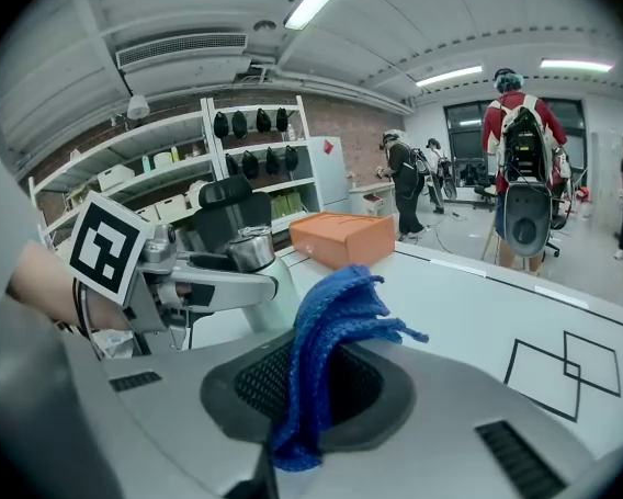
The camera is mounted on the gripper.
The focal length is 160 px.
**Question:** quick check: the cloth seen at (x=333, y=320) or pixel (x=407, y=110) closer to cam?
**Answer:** The cloth seen at (x=333, y=320).

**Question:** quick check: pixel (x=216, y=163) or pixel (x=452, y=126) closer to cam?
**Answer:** Pixel (x=216, y=163).

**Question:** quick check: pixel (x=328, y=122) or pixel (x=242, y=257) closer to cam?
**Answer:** Pixel (x=242, y=257).

